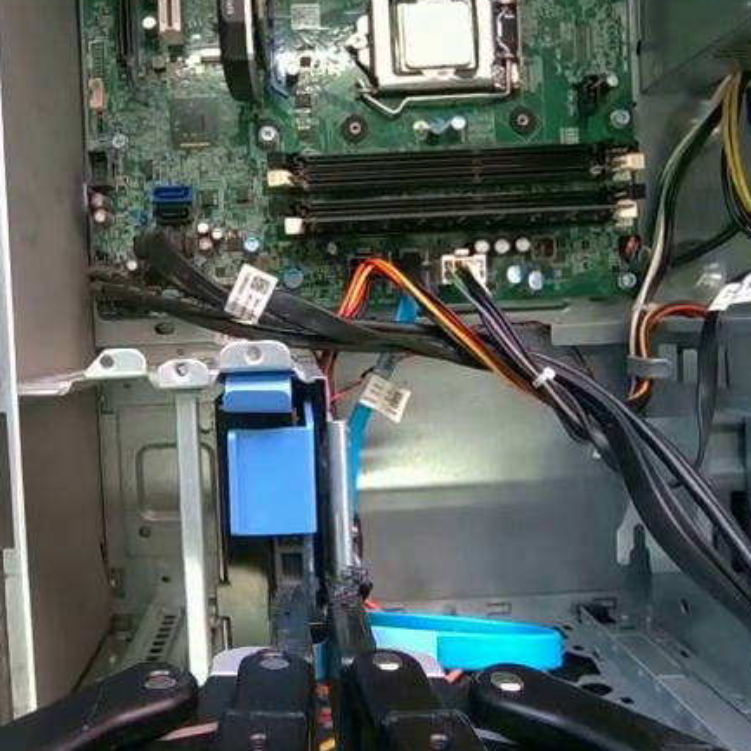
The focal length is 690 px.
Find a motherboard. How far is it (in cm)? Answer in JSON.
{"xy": [319, 96], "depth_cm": 30.6}
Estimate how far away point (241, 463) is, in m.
0.170
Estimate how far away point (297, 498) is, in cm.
16.9
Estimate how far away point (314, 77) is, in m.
0.306
